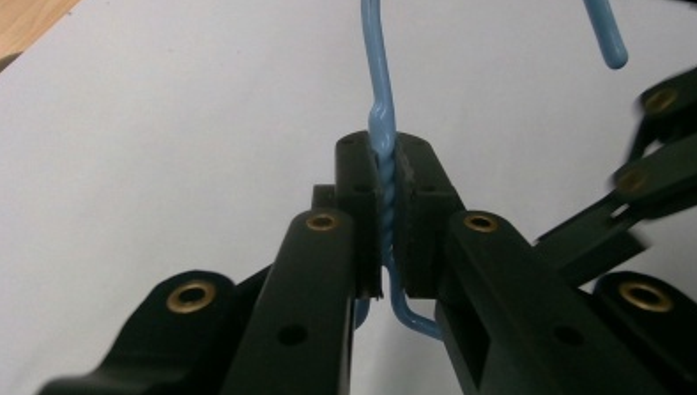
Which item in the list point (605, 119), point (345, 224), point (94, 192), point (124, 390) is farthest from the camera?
point (605, 119)

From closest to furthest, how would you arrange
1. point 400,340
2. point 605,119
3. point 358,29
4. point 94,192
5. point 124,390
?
point 124,390
point 400,340
point 94,192
point 605,119
point 358,29

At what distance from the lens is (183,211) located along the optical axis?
0.703 feet

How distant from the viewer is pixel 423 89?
9.86 inches

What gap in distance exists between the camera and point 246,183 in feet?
0.726

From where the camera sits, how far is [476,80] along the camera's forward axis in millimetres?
254

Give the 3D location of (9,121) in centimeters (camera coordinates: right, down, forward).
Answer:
(-20.9, -4.7, 24.1)

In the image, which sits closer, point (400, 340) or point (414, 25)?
point (400, 340)

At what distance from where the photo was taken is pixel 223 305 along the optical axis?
0.062 metres

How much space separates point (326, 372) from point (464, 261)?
0.034 m

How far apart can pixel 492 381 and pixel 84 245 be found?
21.9cm

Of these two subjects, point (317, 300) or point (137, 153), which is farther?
point (137, 153)

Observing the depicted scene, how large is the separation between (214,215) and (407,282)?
0.149m

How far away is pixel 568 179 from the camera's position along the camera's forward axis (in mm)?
222

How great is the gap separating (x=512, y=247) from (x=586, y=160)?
19.7 centimetres

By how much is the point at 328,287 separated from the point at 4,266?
224mm

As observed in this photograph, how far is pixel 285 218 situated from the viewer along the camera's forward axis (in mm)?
212

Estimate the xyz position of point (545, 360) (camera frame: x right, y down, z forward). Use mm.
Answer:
(25, 21, 48)

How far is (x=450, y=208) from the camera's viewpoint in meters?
0.085

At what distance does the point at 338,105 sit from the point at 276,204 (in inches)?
3.01

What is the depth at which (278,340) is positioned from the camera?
5.4 cm

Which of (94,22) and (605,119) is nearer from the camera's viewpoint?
(605,119)

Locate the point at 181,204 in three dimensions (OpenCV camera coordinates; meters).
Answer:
(-0.093, 0.004, 0.216)
